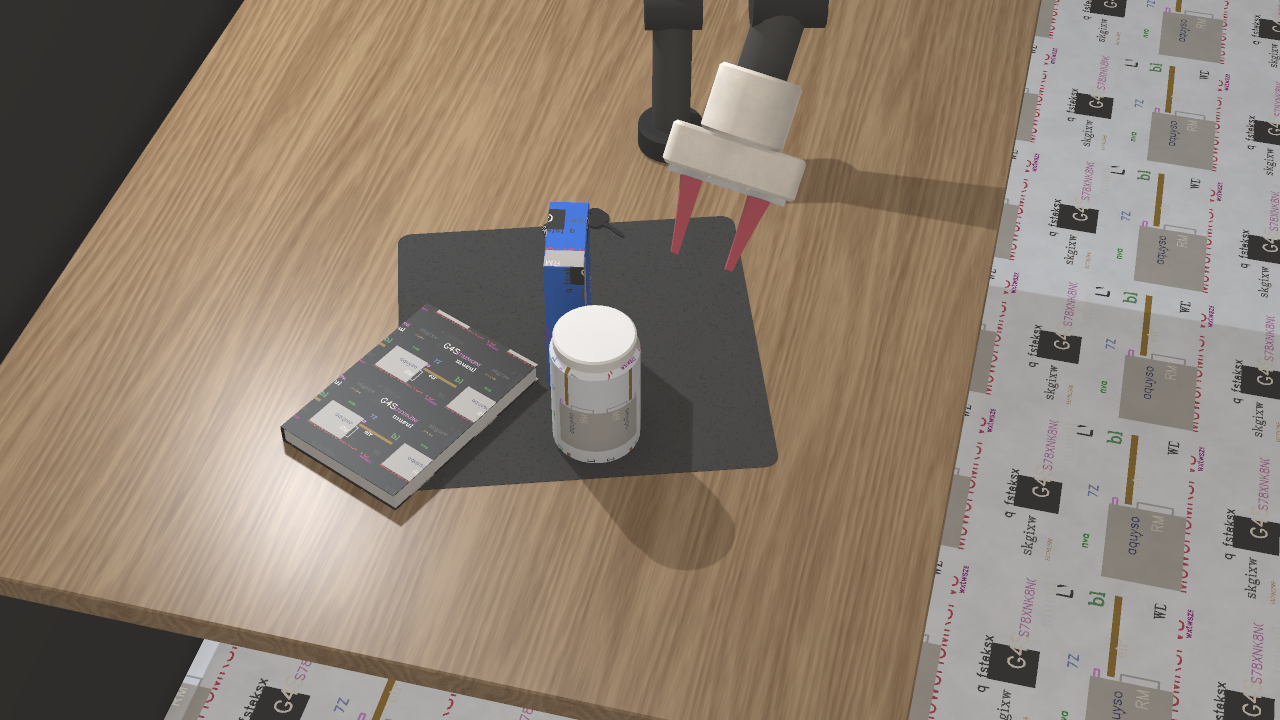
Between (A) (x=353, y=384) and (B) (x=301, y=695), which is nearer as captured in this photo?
(A) (x=353, y=384)

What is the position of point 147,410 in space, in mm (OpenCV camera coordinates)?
(-497, 51, 1972)

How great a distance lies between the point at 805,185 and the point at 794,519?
49.2 centimetres

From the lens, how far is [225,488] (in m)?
1.900

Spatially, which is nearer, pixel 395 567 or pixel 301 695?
pixel 395 567

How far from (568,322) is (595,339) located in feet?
0.113

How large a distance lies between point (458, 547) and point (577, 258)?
29.9cm

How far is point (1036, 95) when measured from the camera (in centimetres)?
363.9

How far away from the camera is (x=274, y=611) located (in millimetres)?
1797

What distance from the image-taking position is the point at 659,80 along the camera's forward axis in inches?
85.80

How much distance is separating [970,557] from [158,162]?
1.322 meters

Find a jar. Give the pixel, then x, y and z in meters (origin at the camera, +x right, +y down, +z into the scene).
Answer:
(595, 384), at (-0.042, 0.023, 1.835)

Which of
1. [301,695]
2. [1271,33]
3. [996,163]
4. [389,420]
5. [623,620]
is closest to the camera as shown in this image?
[623,620]

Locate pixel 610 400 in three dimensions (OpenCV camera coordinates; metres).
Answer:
(-0.028, 0.038, 1.855)

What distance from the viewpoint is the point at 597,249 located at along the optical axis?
2140 millimetres

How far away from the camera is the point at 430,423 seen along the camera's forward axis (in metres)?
1.930

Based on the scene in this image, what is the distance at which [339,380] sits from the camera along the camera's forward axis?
6.466ft

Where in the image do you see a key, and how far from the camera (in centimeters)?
(601, 220), 216.9 centimeters

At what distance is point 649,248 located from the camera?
2.142 metres
